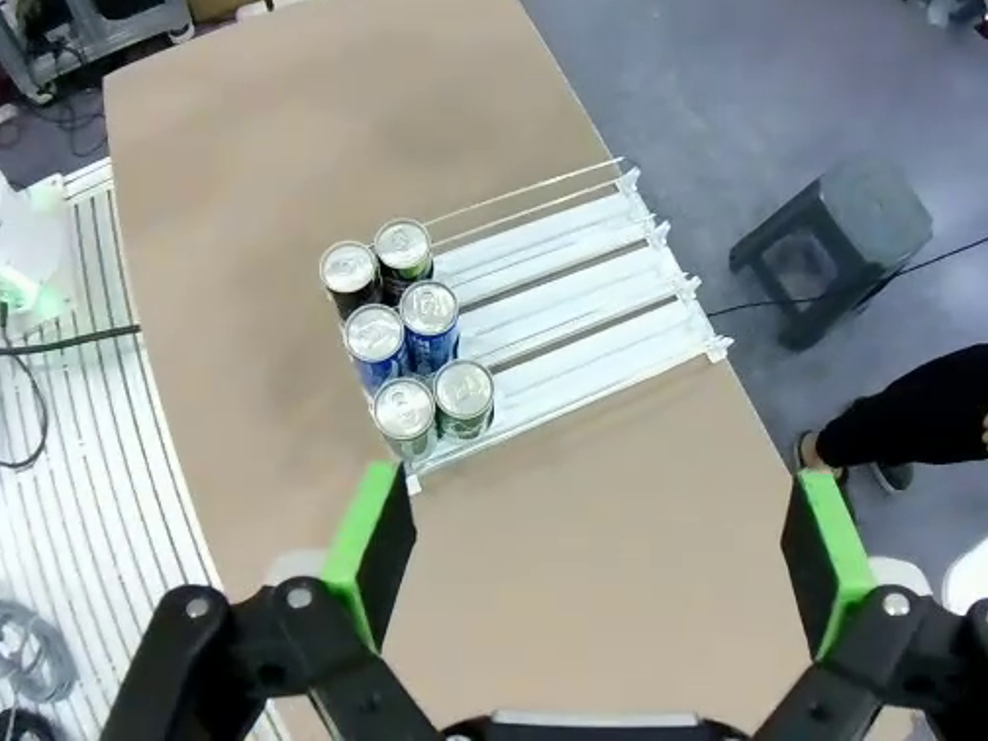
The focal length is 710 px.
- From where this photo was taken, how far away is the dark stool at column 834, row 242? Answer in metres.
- Approx. 1.521 m.
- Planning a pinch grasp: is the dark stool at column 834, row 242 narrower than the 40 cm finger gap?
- Yep.
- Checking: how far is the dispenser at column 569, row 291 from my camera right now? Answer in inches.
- Approx. 30.7 in.
